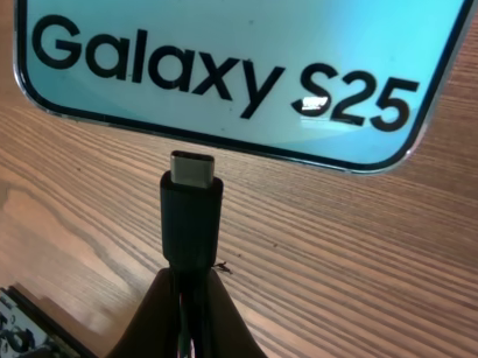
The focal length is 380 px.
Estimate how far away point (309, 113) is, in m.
0.065
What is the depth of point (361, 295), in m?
0.278
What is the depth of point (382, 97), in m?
0.062
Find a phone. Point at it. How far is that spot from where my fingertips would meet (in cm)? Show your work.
Where the fingertips would meet: pixel (187, 285), depth ~ 9.5 cm
Phone: pixel (264, 47), depth ~ 6.3 cm
Ahead = object depth - fingertip depth = 6.3 - 9.5 = -3.2 cm
Right of the fingertips ~ 1.3 cm
Down from the fingertips ~ -5.1 cm
Distance = sqrt(ahead**2 + right**2 + down**2) = sqrt((-3.2)**2 + 1.3**2 + (-5.1)**2) = 6.2 cm
